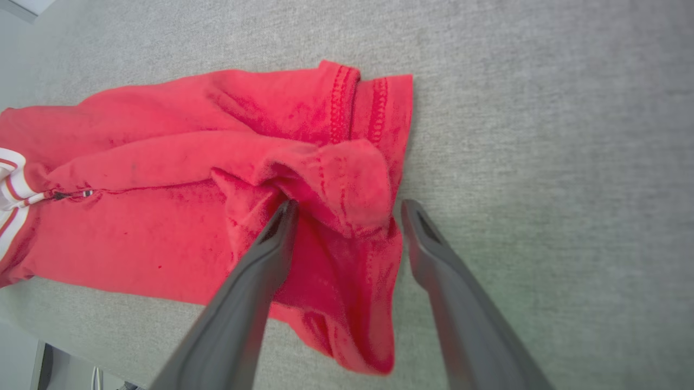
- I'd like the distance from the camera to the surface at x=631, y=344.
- Approximately 8.5 centimetres.
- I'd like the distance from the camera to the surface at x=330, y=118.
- Approximately 11.7 centimetres.
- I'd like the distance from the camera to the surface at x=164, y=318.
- Approximately 16.1 centimetres.
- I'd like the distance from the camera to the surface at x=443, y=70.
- Approximately 11.8 centimetres.
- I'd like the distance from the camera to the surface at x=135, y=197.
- Approximately 16.6 centimetres.
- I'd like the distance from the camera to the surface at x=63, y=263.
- Approximately 19.3 centimetres.
